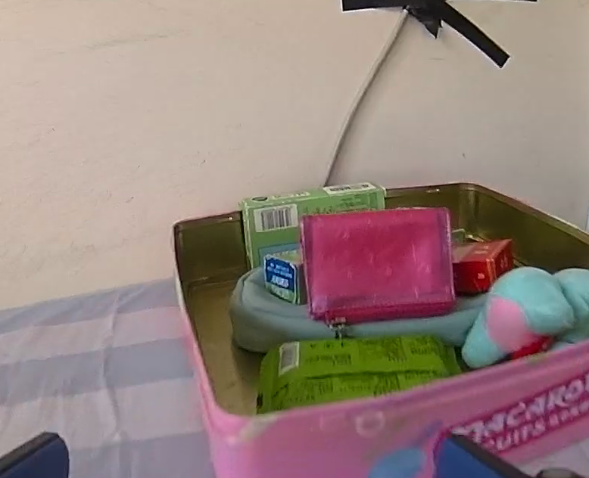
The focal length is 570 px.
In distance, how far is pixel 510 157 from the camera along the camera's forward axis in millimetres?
586

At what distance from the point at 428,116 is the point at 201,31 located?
23.1 cm

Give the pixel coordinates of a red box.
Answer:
[481,271]

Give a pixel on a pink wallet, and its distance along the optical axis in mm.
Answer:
(378,275), 345 mm

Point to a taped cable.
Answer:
(363, 101)

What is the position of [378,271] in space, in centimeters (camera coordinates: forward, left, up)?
(34.6, -5.1, -1.9)

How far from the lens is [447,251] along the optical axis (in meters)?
0.344

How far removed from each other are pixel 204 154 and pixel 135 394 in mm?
231

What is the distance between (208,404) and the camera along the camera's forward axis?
0.227 metres

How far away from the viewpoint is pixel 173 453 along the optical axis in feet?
0.951

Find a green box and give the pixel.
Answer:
(288,215)

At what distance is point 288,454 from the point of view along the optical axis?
0.214 m

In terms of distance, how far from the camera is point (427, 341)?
0.330 m

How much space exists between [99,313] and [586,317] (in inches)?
14.50

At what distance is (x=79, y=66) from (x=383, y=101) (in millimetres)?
274

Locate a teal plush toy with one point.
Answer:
(545,313)

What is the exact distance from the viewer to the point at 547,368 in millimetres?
239

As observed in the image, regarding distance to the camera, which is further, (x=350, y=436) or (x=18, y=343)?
(x=18, y=343)

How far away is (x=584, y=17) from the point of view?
1.806 feet

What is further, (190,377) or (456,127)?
(456,127)

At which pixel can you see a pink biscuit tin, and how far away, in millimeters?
[416, 449], 232 millimeters

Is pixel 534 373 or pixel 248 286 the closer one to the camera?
pixel 534 373

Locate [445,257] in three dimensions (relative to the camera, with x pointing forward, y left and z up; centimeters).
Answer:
(34.4, -9.4, -1.0)
